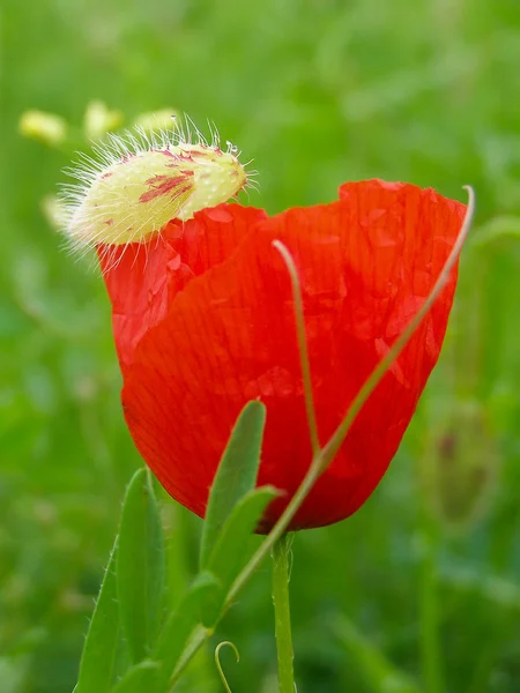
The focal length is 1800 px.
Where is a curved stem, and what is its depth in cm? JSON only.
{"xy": [351, 412], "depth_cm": 18.1}
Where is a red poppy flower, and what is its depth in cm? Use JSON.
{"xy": [252, 350], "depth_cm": 18.5}
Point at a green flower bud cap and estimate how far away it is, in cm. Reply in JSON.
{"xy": [147, 186], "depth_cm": 19.9}
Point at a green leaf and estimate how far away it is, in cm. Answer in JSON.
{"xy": [140, 566], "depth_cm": 19.4}
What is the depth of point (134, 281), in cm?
20.3
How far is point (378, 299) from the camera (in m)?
0.189
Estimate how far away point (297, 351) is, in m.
0.186
